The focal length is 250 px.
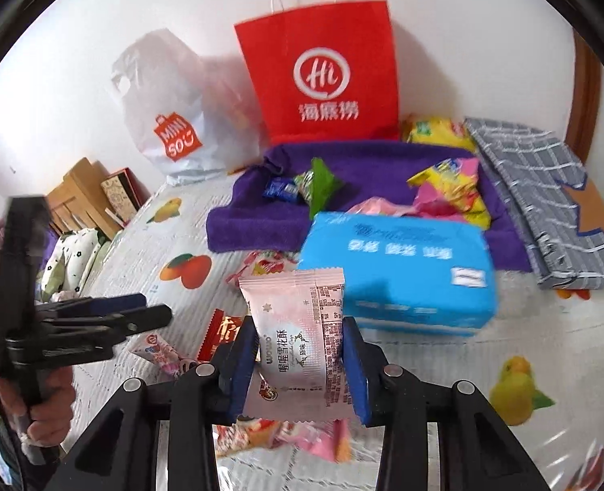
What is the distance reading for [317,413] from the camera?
0.094m

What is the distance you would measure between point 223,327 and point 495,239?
10.62 inches

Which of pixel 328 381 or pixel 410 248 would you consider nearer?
pixel 328 381

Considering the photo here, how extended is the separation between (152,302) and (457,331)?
12.81 inches

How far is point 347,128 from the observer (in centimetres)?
36.5

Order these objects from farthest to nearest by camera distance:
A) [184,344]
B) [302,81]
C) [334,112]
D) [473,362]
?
1. [334,112]
2. [302,81]
3. [184,344]
4. [473,362]

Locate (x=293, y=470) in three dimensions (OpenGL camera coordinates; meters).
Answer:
(-0.005, -0.158, -0.122)

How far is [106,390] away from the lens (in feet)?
0.588

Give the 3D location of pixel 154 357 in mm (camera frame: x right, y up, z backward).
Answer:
(-139, -103, -186)

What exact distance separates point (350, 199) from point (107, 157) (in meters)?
0.853

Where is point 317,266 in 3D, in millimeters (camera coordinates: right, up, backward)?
(11, -15, -181)

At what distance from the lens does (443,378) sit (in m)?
0.150

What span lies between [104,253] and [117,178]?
379mm

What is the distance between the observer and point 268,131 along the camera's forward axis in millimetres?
406

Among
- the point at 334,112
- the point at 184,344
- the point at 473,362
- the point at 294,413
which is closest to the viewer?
the point at 294,413

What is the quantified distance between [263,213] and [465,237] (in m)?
0.234

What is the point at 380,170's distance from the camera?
0.352m

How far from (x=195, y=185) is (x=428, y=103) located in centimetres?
48.3

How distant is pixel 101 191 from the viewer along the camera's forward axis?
68.9 centimetres

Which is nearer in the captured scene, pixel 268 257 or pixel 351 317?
pixel 351 317

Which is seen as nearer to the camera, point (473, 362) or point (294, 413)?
point (294, 413)

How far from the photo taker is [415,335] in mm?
182

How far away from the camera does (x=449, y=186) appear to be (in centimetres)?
22.8
